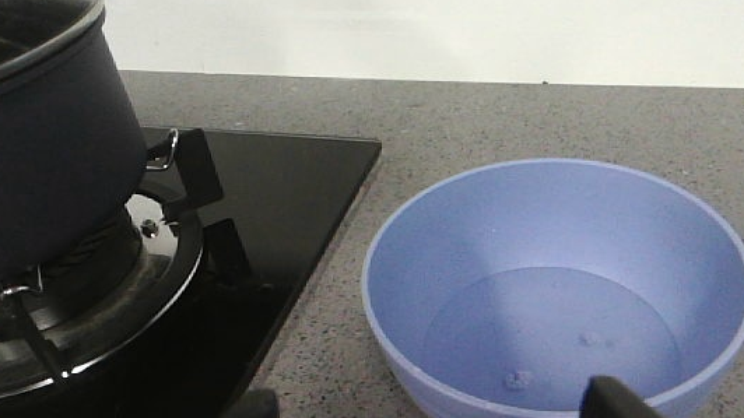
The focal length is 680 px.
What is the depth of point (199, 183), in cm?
40.8
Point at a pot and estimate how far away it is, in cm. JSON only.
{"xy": [62, 143], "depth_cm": 29.6}
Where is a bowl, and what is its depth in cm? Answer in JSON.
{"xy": [522, 278], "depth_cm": 33.8}
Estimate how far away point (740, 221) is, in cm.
38.9
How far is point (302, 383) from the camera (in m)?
0.324
